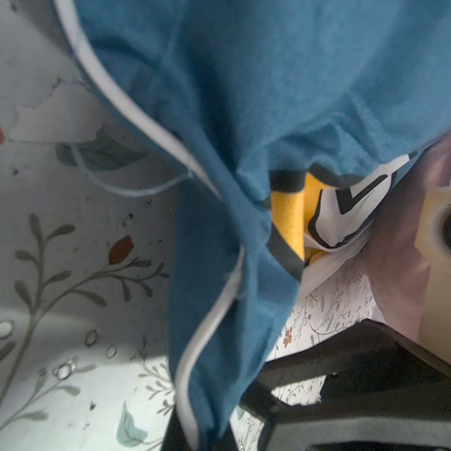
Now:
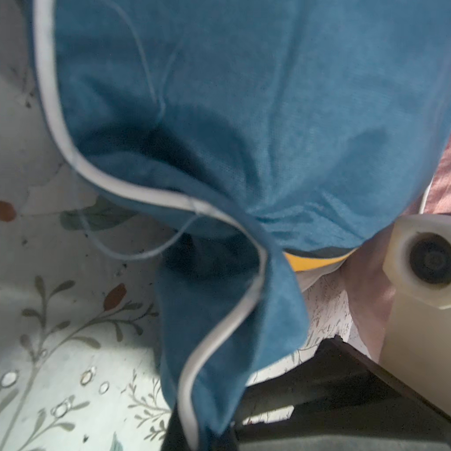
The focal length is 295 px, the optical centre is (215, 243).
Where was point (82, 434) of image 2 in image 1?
[89, 401]
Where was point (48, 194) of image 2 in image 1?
[40, 118]
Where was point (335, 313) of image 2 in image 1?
[356, 299]
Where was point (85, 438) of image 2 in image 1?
[92, 406]
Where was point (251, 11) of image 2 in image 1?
out of view
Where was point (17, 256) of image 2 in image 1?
[7, 187]
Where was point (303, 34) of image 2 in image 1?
out of view
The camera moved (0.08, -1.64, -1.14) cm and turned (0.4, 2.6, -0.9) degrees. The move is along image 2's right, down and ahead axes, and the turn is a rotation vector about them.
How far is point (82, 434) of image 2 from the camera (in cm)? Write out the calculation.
Same point in image 1: (89, 401)
Lens distortion: small, but non-square pixels can throw off triangulation
Estimated depth ≈ 11.2 cm
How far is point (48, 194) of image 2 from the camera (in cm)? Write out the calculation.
Same point in image 1: (40, 118)
Lens distortion: small, but non-square pixels can throw off triangulation
Estimated depth ≈ 8.3 cm
